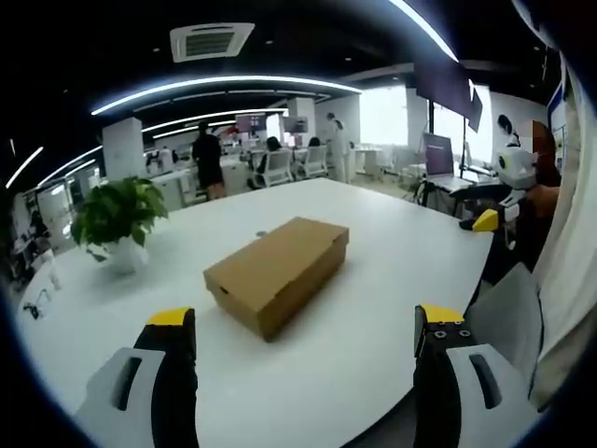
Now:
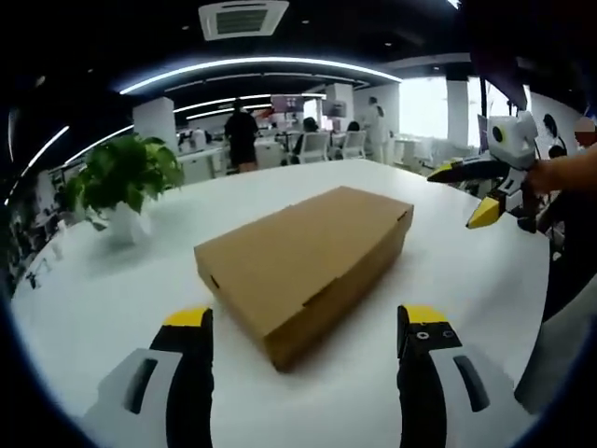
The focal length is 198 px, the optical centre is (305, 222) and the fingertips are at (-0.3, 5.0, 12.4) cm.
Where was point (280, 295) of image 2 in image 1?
[262, 291]
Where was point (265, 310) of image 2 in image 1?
[255, 297]
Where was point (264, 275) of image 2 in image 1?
[252, 283]
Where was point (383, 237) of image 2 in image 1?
[322, 254]
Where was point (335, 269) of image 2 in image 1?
[289, 275]
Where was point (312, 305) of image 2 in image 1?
[280, 296]
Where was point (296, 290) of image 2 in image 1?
[270, 287]
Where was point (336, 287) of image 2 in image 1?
[292, 286]
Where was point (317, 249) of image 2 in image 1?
[280, 266]
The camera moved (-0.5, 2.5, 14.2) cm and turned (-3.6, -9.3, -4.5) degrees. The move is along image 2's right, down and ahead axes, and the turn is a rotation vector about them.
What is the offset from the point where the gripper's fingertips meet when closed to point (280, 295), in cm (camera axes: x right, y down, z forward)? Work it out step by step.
Match in image 1: (262, 291)
Lens distortion: too large to triangulate
Depth by eye: about 14.7 cm
Right of the camera: about -1.9 cm
Down from the camera: about 5.7 cm
From the fingertips = (right, down, depth) - fingertips = (-1.9, 5.7, 14.7) - (-0.3, 5.0, 12.4) = (-1.6, 0.7, 2.3) cm
If I closed now, would that point be between the fingertips? no
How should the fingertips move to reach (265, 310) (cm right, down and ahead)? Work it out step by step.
Match in image 1: (255, 297)
Lens distortion: too large to triangulate
Depth by eye: about 13.4 cm
Right of the camera: about -3.0 cm
Down from the camera: about 6.5 cm
From the fingertips = (right, down, depth) - fingertips = (-3.0, 6.5, 13.4) - (-0.3, 5.0, 12.4) = (-2.7, 1.5, 1.0) cm
If I closed now, would that point be between the fingertips? maybe
